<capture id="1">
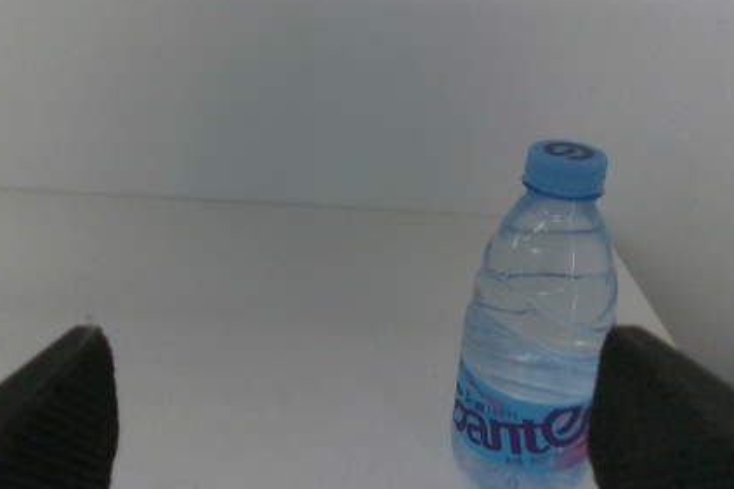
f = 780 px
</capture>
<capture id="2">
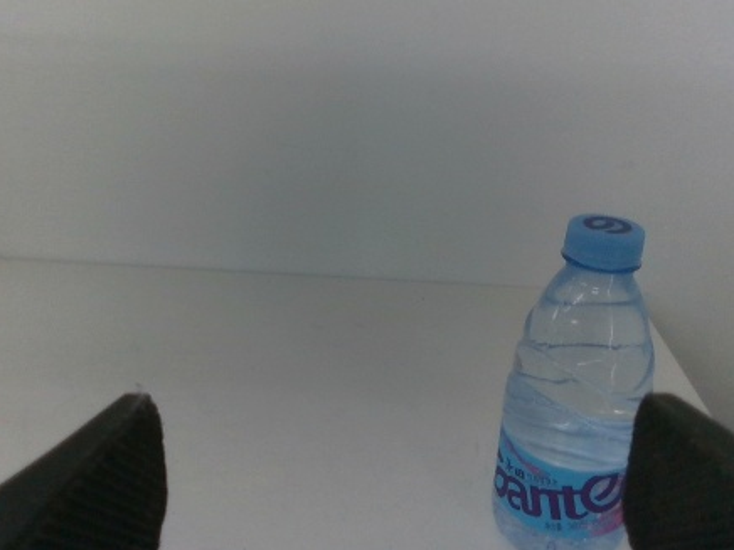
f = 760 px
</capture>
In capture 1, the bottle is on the right.
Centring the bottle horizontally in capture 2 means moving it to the left.
